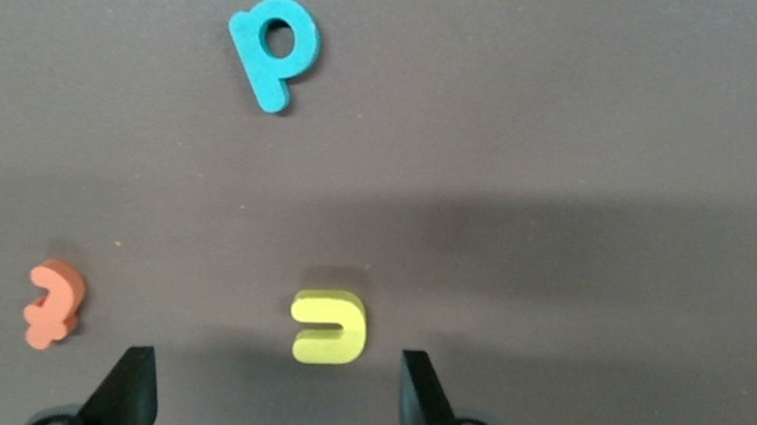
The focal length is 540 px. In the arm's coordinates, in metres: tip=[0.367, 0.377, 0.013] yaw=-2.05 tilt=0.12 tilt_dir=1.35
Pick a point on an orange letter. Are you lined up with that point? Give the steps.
Orange letter: at (52, 304)
Going straight down, the gripper lands at: (289, 347)
Offset right in the picture ≈ -0.083 m
Offset up in the picture ≈ 0.013 m
Picture right, in the arm's axes = (cos(yaw), sin(yaw)) = (cos(-2.05), sin(-2.05)) = (-0.461, -0.887)
Picture up, in the arm's axes = (-sin(yaw), cos(yaw)) = (0.887, -0.461)
Move = offset right × picture right + offset up × picture up = -0.083 × (-0.461, -0.887) + 0.013 × (0.887, -0.461) = (0.050, 0.068) m
Target = tip + move = (0.367, 0.377) + (0.050, 0.068) = (0.417, 0.445) m
Length of the move = √(0.050² + 0.068²) = 0.084 m
Lined up (within 0.02 m)? 0.084 ≥ 0.02, so no
